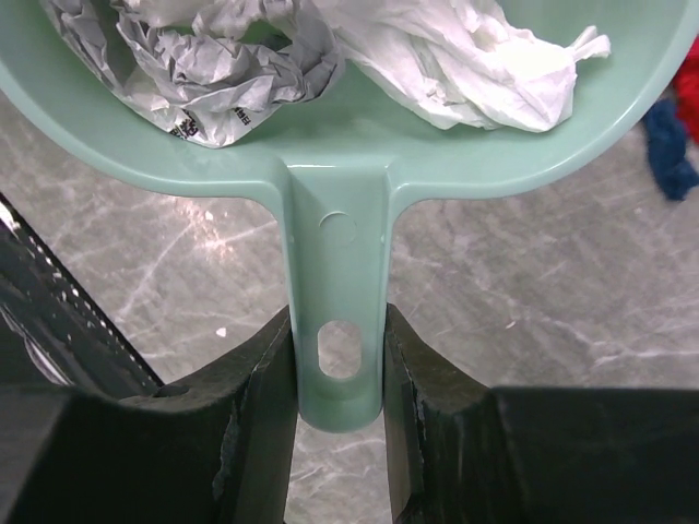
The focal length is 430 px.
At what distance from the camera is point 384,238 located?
0.106 metres

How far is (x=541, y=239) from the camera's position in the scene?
386mm

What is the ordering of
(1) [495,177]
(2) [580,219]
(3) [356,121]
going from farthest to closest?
(2) [580,219] → (3) [356,121] → (1) [495,177]

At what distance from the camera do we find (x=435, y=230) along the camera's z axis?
15.26 inches

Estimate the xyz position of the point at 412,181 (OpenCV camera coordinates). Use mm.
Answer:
(12, -18, 98)

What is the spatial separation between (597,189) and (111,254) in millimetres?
447

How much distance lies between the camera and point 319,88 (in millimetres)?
109

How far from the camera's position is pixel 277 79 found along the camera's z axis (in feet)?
0.352

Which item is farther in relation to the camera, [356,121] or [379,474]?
[379,474]

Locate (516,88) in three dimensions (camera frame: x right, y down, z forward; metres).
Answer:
(0.037, -0.040, 0.100)

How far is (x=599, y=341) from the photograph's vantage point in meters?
0.388

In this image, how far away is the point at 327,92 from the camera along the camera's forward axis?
118mm

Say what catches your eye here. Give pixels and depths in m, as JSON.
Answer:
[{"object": "dustpan", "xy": [339, 175], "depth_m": 0.103}, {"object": "crumpled paper scrap", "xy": [208, 76], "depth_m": 0.106}]

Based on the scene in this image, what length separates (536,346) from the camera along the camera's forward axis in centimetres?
38.9

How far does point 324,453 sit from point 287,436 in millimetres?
325

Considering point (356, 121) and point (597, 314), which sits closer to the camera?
point (356, 121)

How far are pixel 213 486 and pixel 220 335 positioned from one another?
353 mm

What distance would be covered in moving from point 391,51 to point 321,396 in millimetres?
98
